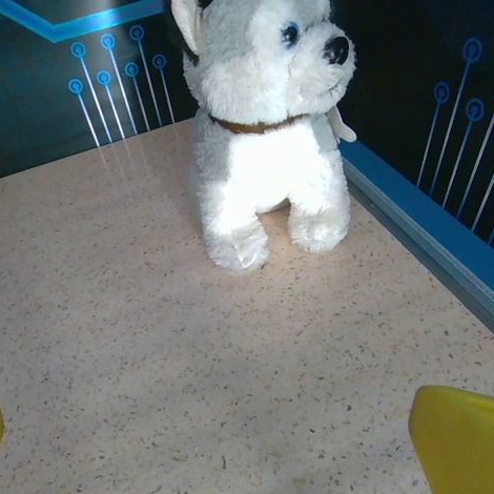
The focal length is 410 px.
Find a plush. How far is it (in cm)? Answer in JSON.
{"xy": [270, 65], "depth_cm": 25.0}
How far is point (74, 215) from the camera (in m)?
0.47
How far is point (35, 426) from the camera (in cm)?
29.1
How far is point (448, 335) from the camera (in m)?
0.28
